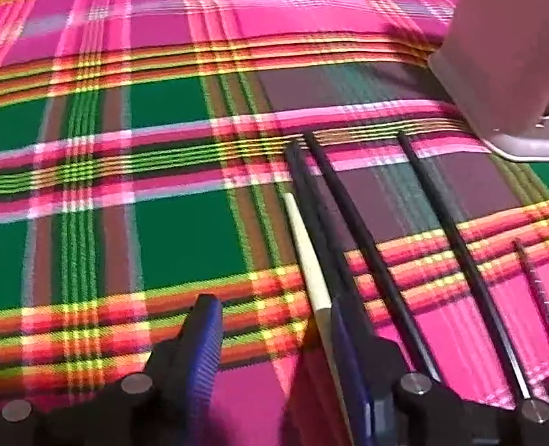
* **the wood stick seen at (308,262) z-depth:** 14 cm
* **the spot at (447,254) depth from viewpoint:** 16 cm
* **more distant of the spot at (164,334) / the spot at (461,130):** the spot at (461,130)
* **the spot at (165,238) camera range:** 14 cm
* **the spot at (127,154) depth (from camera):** 16 cm
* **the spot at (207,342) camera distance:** 10 cm
